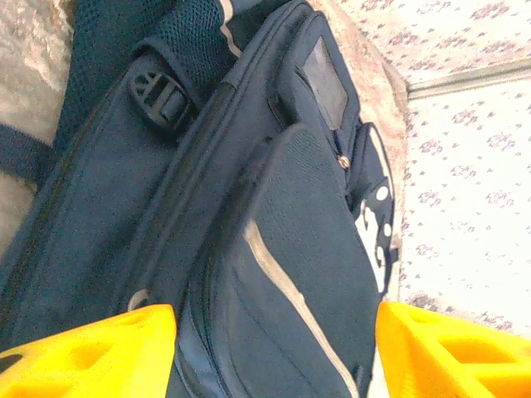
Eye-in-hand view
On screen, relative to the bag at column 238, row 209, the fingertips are lower.
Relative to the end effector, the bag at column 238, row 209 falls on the left.
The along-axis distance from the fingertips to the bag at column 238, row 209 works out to 6 cm.
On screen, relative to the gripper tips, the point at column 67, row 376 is lower.
